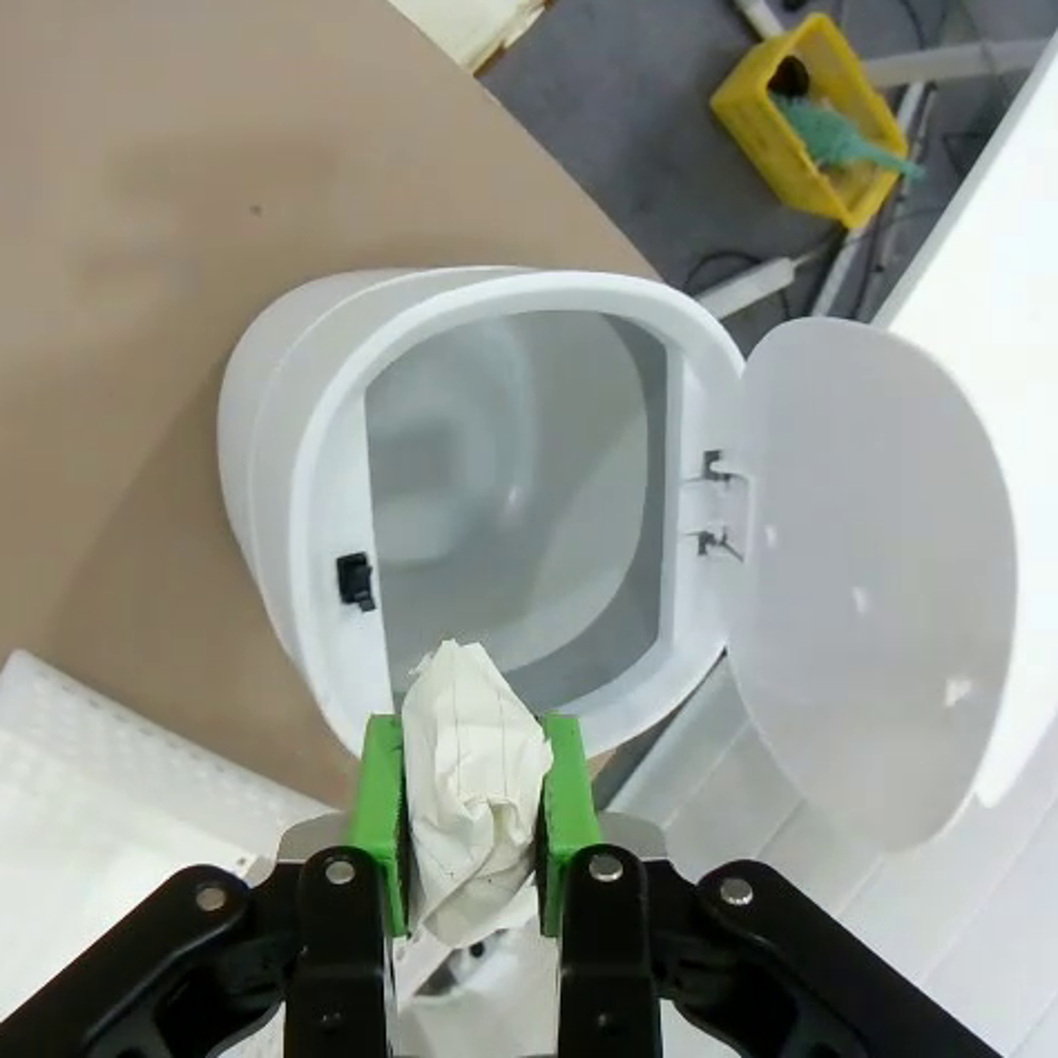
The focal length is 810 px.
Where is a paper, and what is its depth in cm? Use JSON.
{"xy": [474, 746], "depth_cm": 12.5}
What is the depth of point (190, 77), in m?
0.238
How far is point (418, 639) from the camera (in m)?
0.301
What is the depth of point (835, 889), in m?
1.184
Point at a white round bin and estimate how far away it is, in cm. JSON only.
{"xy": [543, 467], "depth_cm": 30.6}
